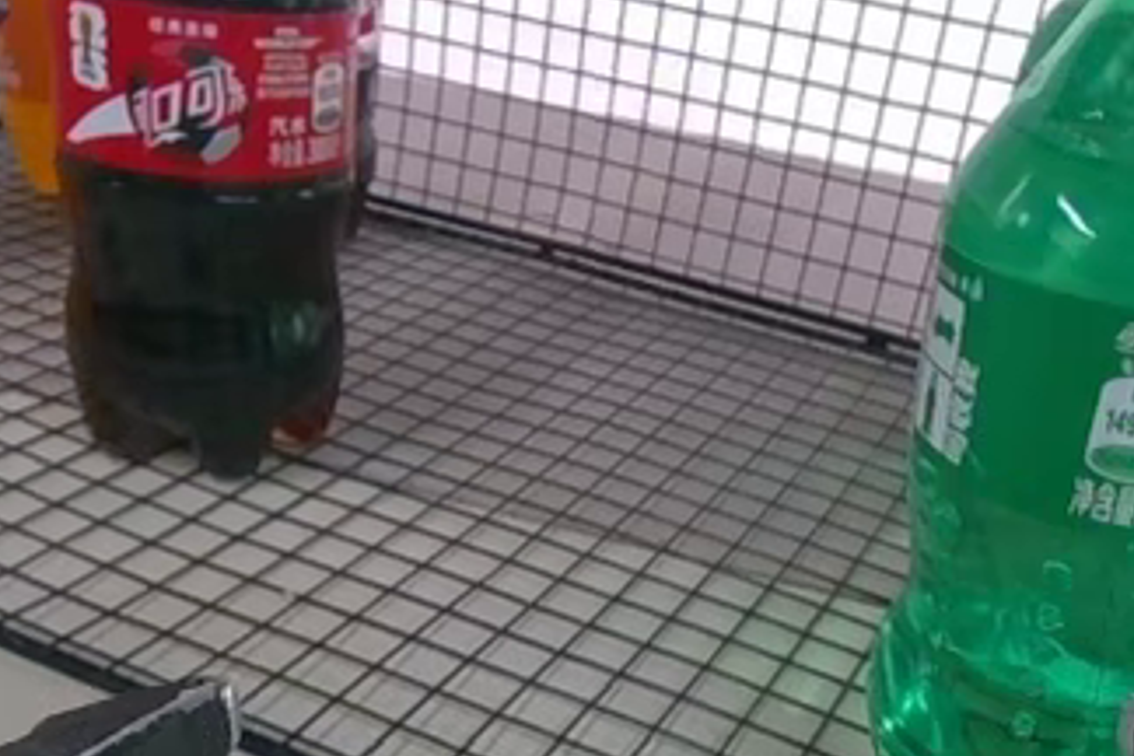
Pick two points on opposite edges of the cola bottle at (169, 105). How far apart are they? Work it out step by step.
Actual size ≈ 5.9 cm
Edge pixels: (61, 105), (355, 105)
Size in the image = 355 - 61 = 294 px
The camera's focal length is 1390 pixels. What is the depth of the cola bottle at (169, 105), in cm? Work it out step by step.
Depth = focal length * actual size / size in the image = 1390 * 5.9 / 294 = 27.9 cm
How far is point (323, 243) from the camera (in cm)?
30.5
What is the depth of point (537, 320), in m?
0.422
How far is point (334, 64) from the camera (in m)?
0.289
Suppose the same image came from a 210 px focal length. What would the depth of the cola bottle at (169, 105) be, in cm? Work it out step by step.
Depth = focal length * actual size / size in the image = 210 * 5.9 / 294 = 4.2 cm
